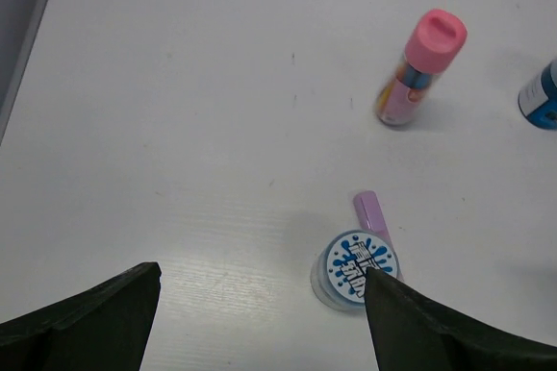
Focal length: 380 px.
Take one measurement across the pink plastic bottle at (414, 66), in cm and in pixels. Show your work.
True size ≈ 3.5 cm
Endpoints: (402, 59), (436, 79)
Size in pixels = sqrt((436 - 402)^2 + (79 - 59)^2) = 39 px
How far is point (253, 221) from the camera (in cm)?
38.4
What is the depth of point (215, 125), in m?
0.410
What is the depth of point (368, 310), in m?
0.141
